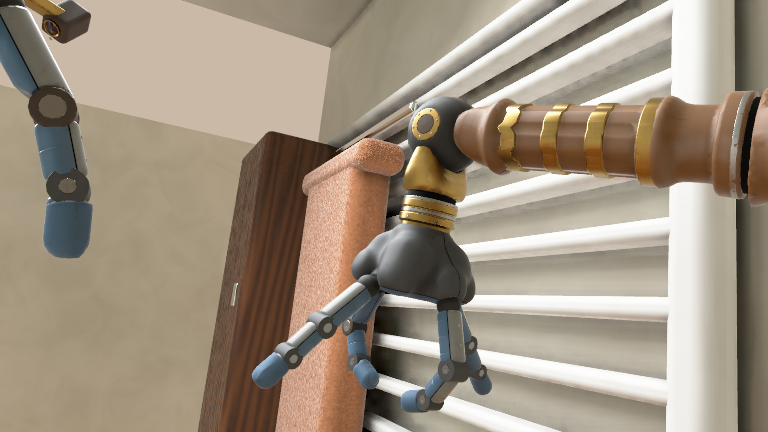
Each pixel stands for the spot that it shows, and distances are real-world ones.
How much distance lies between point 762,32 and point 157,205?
15.302 feet

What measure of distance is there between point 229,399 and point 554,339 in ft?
4.71

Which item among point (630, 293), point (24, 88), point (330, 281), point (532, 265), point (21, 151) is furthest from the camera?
point (21, 151)

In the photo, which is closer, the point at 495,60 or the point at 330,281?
the point at 495,60

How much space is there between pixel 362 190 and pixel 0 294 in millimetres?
3860

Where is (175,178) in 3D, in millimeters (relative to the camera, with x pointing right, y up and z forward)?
(-1831, 329, 4859)

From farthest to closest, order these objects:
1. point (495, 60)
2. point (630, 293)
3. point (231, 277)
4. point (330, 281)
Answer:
point (231, 277)
point (330, 281)
point (495, 60)
point (630, 293)

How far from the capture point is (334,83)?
9.741 ft

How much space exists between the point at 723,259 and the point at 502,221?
0.63 m

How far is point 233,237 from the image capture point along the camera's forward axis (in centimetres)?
260.6

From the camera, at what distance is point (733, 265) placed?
79.4 centimetres

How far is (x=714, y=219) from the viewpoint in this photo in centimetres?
79.2

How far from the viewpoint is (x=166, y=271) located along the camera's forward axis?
4735 mm

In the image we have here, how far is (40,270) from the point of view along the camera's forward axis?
4.34 meters

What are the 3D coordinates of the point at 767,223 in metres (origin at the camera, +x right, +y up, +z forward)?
(0.559, -0.011, 0.806)

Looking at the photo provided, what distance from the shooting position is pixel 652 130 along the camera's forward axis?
42.6 cm

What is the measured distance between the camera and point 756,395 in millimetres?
778

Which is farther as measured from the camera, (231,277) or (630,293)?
(231,277)

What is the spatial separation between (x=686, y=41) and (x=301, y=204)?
1.71 metres

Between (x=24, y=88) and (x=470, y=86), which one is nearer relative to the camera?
(x=24, y=88)

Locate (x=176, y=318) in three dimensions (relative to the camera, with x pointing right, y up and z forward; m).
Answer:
(-1.772, -0.875, 4.724)

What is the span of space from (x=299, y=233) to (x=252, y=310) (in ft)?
1.21

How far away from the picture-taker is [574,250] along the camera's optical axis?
105.9 cm
